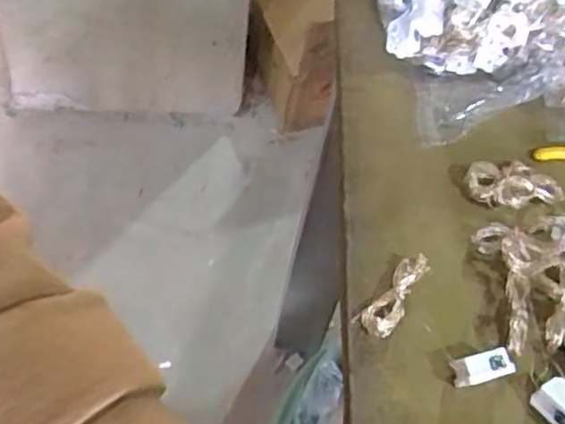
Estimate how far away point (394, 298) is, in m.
0.359
